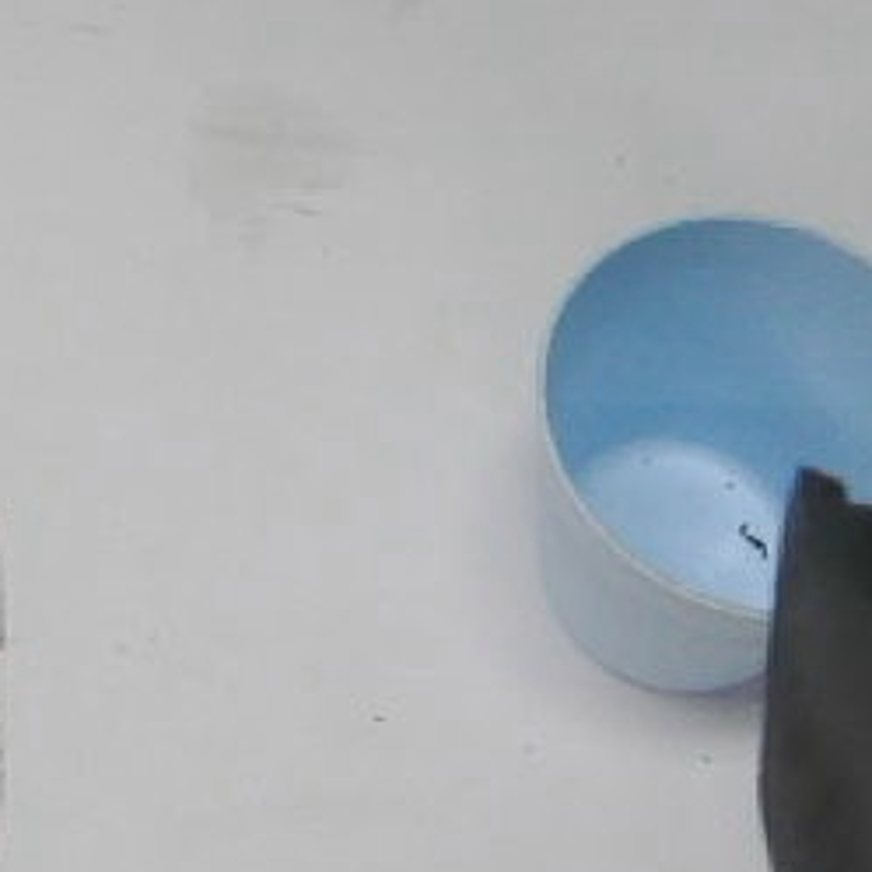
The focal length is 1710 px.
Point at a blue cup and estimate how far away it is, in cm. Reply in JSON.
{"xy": [733, 355], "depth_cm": 35.1}
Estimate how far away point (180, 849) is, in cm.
33.3
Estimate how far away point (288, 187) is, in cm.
41.1
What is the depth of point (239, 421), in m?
0.379
